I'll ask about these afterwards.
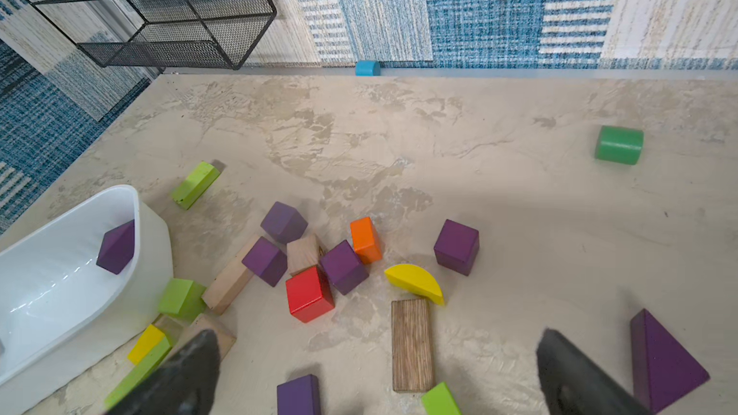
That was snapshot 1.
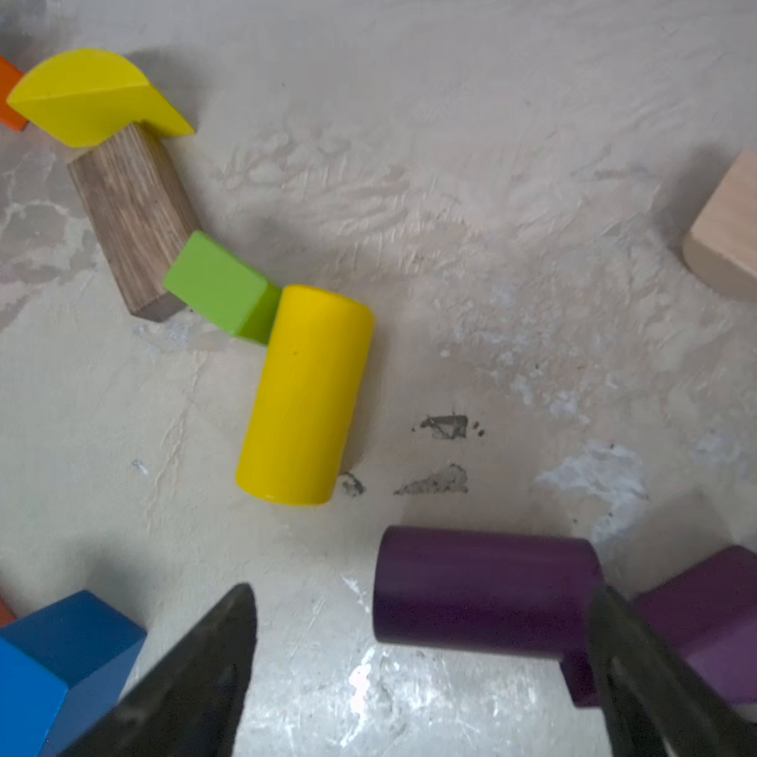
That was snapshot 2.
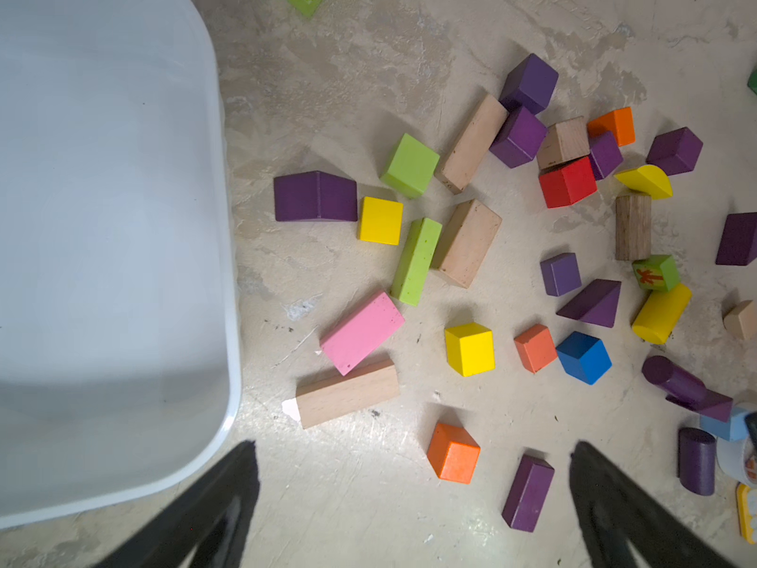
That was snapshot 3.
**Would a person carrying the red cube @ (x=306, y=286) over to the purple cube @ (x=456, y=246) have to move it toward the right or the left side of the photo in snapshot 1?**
right

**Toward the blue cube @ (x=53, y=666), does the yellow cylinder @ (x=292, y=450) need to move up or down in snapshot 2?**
down

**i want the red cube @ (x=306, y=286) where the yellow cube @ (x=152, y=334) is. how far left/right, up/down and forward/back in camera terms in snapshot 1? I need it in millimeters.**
154 millimetres to the left, 53 millimetres down, 27 millimetres forward

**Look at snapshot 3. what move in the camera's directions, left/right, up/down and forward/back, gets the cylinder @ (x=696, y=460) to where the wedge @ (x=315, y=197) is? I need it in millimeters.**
372 millimetres to the left, 236 millimetres up, 139 millimetres back

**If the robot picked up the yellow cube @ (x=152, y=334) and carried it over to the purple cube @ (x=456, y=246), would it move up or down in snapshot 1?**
up

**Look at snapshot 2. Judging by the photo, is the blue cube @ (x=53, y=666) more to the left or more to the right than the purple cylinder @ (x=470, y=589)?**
left

